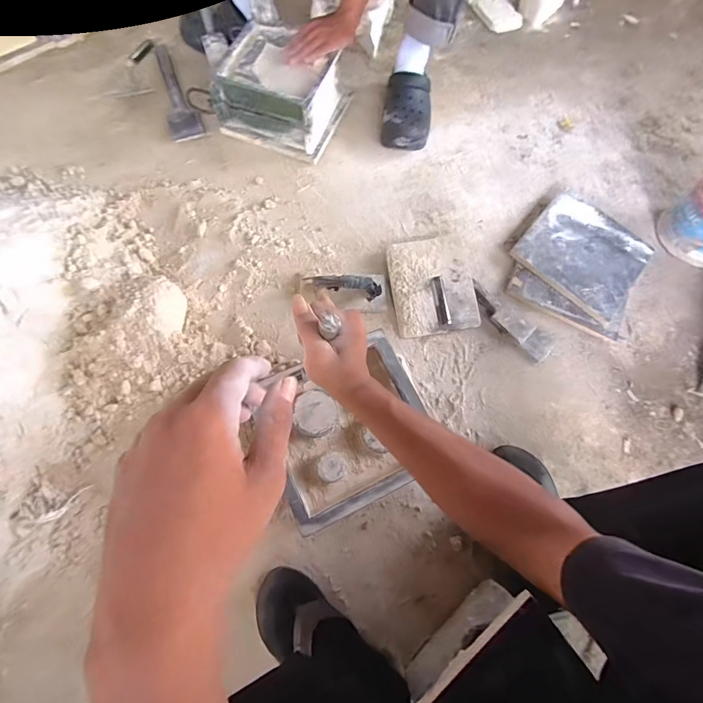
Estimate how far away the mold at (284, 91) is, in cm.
88.4
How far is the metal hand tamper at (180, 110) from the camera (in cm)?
96.6
